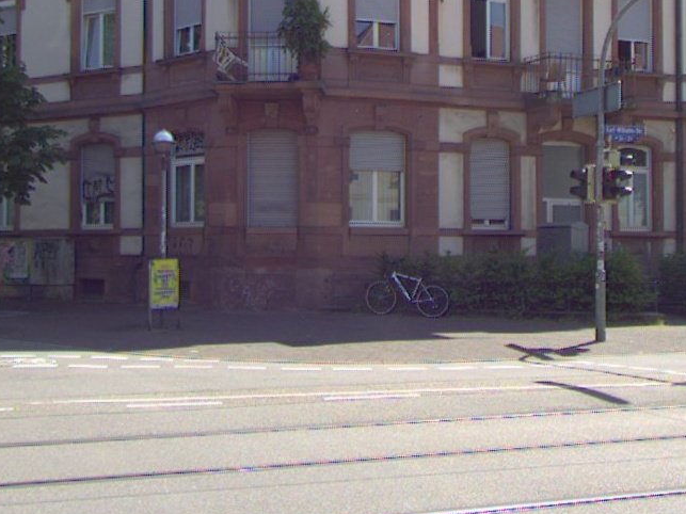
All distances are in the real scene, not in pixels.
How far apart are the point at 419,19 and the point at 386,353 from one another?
31.9 feet

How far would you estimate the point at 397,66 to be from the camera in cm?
2319

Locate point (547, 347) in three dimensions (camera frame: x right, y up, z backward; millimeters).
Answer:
(3280, -1394, -17156)

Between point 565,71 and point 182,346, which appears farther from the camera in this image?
point 565,71

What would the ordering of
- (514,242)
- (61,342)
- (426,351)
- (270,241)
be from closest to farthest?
(426,351) < (61,342) < (270,241) < (514,242)

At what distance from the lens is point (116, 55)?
25.0 meters

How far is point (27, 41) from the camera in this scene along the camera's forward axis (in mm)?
26405

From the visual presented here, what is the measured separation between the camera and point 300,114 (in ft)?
71.2

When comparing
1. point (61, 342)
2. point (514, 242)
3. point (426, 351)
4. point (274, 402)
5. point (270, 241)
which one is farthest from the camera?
point (514, 242)

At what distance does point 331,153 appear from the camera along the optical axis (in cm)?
2258

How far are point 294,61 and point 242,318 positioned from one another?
5474mm

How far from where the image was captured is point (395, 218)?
23.5 m

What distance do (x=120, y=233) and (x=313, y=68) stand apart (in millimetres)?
6479

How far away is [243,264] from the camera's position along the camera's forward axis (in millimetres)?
22483

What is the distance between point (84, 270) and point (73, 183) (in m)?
2.14

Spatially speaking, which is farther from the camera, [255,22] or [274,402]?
[255,22]

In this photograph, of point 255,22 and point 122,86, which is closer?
point 255,22

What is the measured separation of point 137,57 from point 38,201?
14.9ft

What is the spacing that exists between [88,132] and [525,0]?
10906 millimetres

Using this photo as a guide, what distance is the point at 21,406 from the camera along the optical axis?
1016 centimetres

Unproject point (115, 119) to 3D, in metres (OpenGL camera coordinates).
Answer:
(-5.51, 3.17, -25.04)

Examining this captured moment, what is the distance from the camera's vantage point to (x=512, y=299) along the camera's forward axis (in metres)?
21.4

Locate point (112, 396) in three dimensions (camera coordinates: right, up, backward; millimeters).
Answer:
(-2437, -1405, -11054)
